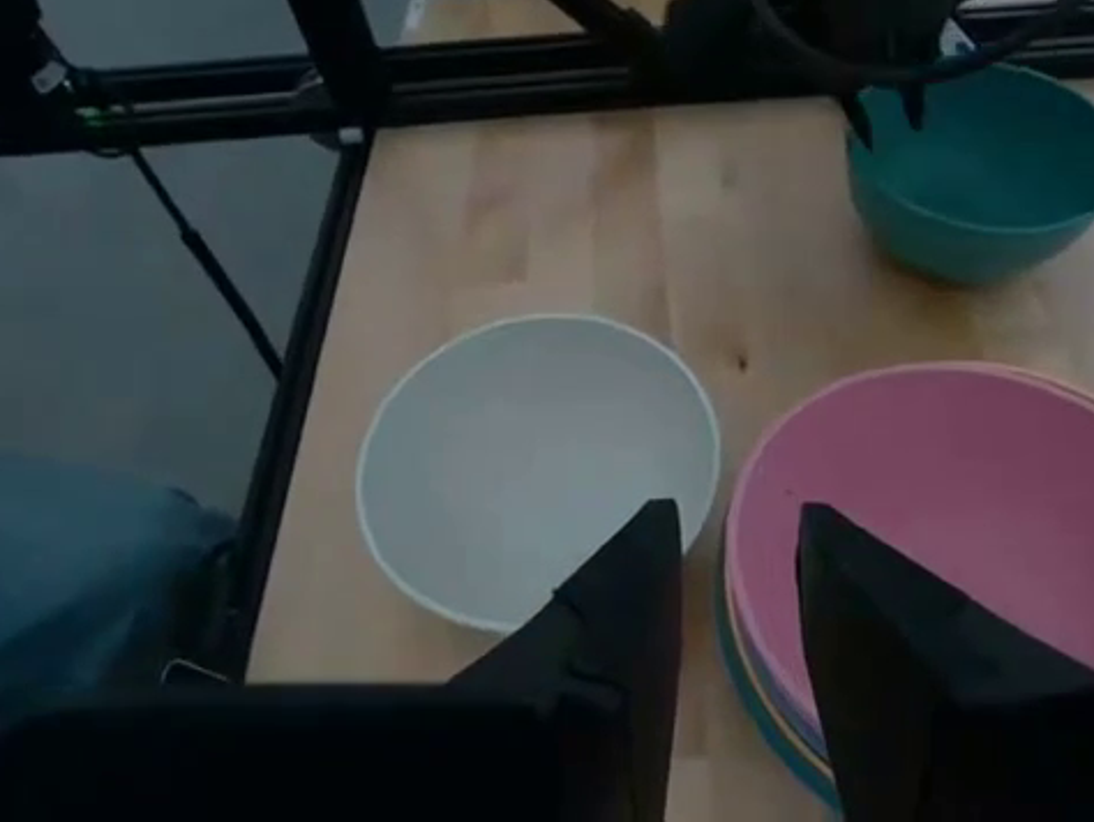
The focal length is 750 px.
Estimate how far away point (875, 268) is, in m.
0.457
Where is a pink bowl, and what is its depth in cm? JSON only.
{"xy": [977, 462], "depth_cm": 30.7}
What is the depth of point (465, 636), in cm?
34.1
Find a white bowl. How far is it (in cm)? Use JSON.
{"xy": [545, 428], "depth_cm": 36.7}
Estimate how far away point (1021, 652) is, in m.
0.062
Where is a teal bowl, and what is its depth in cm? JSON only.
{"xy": [982, 188], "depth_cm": 46.1}
